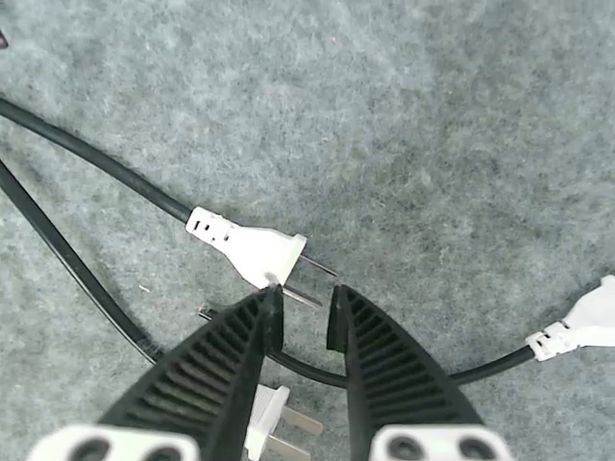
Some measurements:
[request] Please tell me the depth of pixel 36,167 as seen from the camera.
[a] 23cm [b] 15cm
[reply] b
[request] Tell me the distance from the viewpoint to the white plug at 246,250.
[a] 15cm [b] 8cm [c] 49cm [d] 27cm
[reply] a
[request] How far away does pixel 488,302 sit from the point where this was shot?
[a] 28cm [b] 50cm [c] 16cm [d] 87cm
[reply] c
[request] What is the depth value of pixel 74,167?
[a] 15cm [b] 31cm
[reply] a
